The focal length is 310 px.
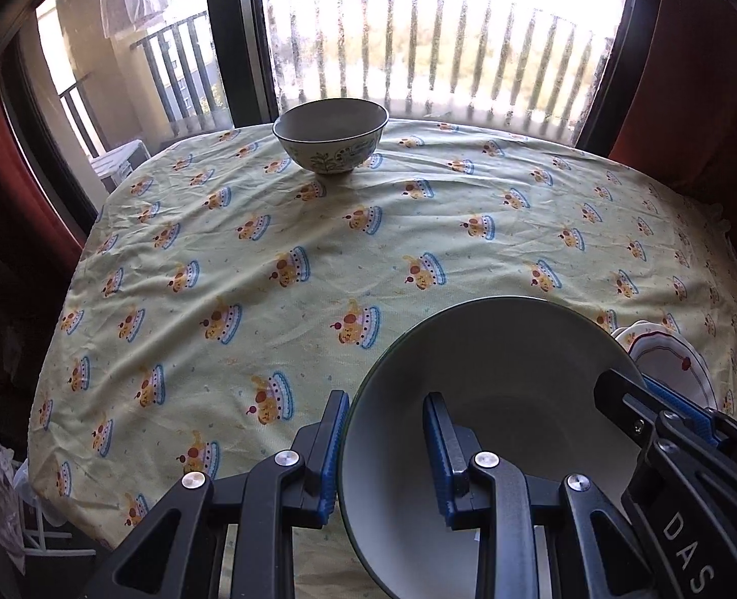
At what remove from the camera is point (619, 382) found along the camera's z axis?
0.089 meters

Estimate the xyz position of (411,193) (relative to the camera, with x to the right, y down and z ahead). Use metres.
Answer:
(0.045, -0.113, 0.318)

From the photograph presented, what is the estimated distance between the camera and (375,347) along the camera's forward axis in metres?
0.228

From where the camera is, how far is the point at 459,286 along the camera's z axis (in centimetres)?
25.6

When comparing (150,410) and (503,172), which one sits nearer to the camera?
(150,410)

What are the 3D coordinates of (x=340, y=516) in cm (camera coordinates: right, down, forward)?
(-2.0, 13.6, 16.2)

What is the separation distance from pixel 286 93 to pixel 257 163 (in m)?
1.860

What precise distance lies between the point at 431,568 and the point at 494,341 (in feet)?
0.305

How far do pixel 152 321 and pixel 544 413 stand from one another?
309 mm

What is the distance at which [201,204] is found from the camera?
0.320 meters

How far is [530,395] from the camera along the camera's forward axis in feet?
0.398

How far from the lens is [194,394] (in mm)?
207

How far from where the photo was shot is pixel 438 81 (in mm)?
1585

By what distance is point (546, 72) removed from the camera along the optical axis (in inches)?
53.49

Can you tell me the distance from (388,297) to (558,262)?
0.180 m

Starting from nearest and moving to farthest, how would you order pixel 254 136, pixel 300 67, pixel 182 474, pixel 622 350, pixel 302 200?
pixel 622 350
pixel 182 474
pixel 302 200
pixel 254 136
pixel 300 67
